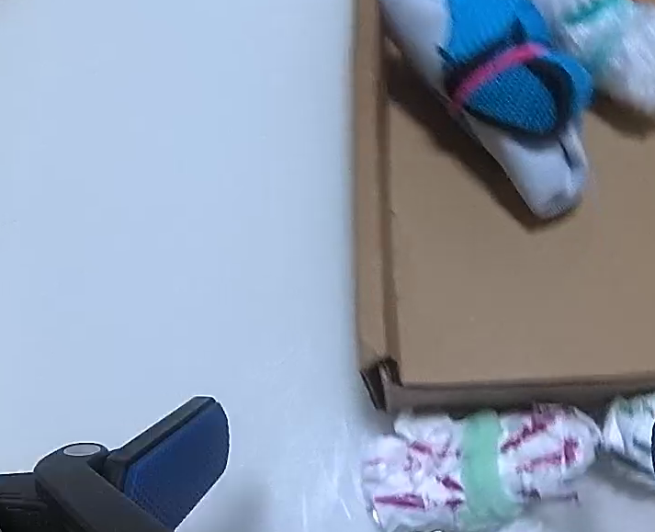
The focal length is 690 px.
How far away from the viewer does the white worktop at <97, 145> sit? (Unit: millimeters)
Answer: Roughly 269 millimeters.
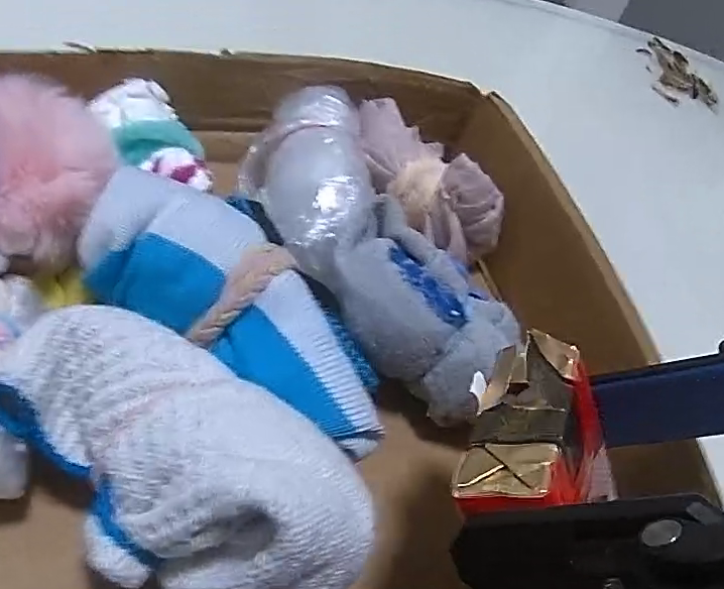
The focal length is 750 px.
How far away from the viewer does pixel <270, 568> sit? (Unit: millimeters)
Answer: Roughly 134 millimeters.
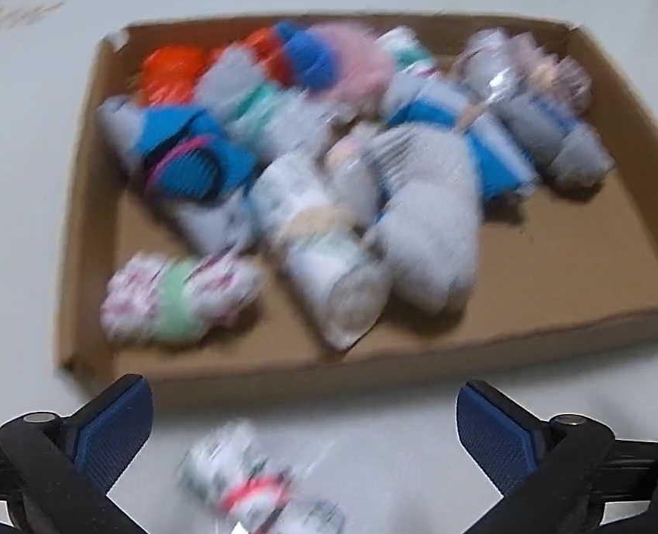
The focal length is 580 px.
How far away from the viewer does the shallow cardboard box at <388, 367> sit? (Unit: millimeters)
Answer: Roughly 231 millimeters.
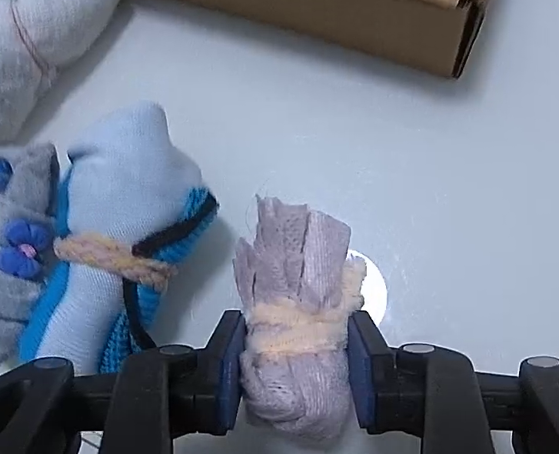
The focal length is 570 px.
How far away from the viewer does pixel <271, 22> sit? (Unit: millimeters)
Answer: Roughly 187 millimeters.
